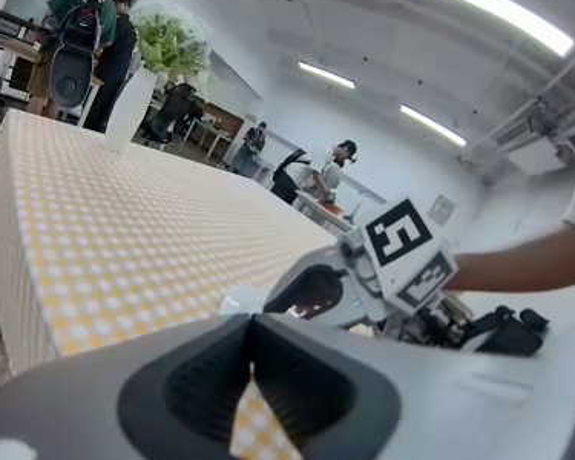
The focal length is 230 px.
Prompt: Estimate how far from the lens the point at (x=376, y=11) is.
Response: 7.2 ft or so.

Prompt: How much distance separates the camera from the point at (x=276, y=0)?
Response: The point at (x=276, y=0) sits about 9.5 ft away.

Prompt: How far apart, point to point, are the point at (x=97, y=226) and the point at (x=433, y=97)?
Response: About 16.1 ft, straight-line.

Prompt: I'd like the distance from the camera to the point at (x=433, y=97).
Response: It's about 11.4 ft away.

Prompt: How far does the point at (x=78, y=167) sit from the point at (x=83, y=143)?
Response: Looks like 0.5 ft.

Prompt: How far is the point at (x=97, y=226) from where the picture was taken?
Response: It's 0.7 ft away.

